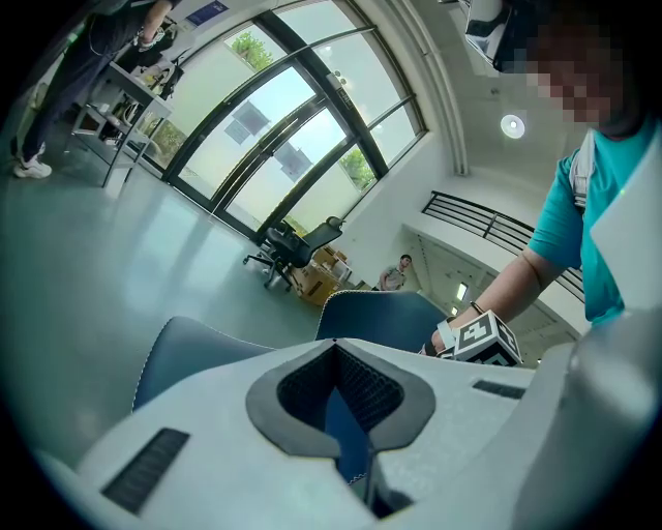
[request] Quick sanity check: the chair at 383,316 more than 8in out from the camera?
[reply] yes
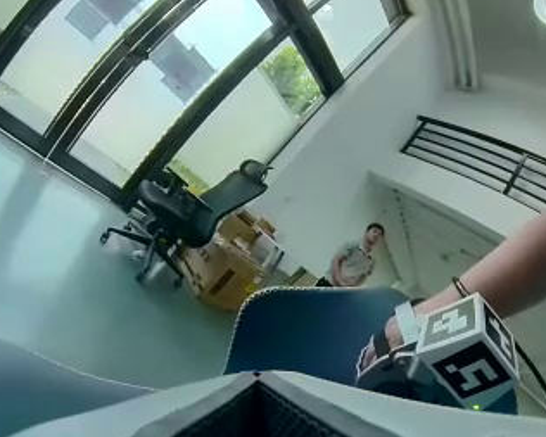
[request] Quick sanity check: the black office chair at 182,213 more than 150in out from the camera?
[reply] no
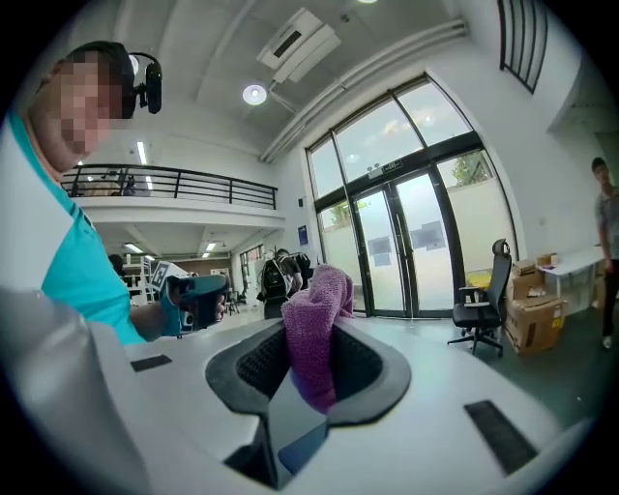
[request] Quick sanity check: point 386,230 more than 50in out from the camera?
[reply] yes
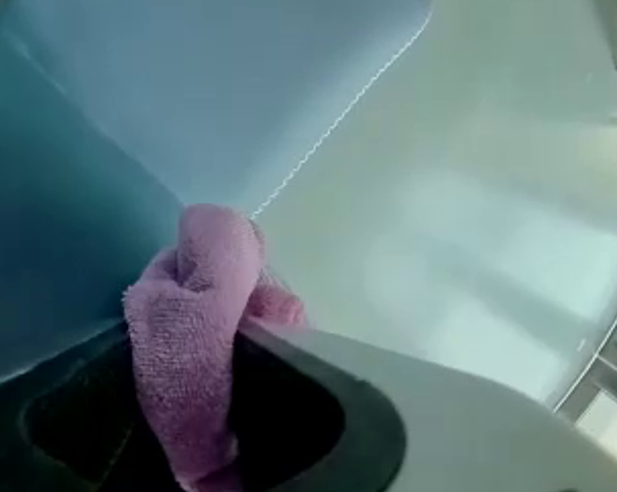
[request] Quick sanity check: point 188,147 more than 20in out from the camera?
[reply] no
